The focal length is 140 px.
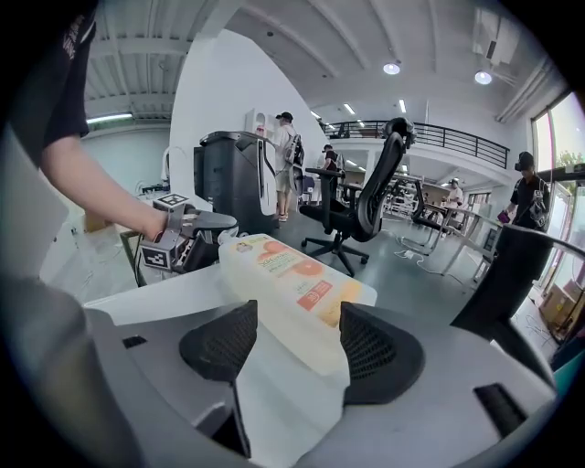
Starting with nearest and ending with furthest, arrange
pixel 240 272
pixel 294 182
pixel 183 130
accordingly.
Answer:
pixel 240 272, pixel 183 130, pixel 294 182

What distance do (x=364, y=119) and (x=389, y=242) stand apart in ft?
19.78

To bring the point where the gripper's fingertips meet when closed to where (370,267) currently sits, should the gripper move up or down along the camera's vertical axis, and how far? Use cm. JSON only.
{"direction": "down", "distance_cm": 23.8}

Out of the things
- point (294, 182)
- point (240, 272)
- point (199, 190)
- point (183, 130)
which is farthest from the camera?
point (294, 182)

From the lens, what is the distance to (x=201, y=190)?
4.288 ft

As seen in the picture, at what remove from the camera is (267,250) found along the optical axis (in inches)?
7.95

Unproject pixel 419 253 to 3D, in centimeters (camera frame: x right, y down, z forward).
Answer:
(174.0, 23.8, 154.5)

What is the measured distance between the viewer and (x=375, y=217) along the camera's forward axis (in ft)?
2.75

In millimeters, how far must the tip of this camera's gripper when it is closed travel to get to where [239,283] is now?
114

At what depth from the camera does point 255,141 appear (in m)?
1.09

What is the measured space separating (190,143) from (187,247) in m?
1.47

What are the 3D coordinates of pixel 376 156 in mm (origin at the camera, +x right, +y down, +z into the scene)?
(3181, -3146, 4519)

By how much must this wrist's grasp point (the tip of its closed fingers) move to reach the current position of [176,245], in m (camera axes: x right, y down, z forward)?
(-0.194, -0.038, 0.085)

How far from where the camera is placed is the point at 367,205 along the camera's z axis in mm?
787

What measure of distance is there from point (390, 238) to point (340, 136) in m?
5.66

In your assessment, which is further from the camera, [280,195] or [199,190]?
[280,195]

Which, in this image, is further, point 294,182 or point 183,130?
point 294,182

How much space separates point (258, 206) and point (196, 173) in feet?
2.55

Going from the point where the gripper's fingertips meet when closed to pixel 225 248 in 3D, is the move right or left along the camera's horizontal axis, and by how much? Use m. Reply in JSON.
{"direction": "left", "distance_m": 0.104}

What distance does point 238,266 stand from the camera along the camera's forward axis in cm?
18.4

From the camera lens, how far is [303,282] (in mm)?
151

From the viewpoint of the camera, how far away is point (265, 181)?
1.33 metres

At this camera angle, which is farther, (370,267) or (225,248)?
(370,267)

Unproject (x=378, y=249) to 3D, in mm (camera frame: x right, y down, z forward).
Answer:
(1041, 166, 1559)

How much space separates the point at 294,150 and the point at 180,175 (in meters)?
1.47

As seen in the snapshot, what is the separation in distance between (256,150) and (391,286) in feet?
5.47

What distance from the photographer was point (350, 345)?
0.07 m
